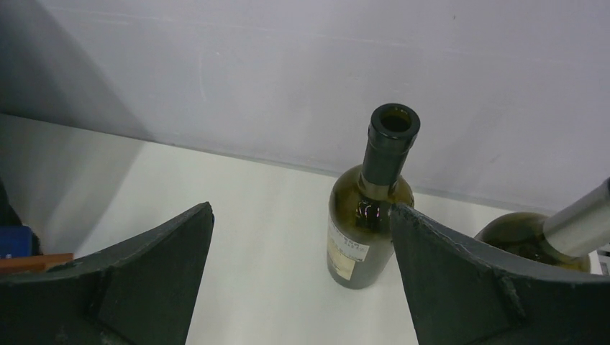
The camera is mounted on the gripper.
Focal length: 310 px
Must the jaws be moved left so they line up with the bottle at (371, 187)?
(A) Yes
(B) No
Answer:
B
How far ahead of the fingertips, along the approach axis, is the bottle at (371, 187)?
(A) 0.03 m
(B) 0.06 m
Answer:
B
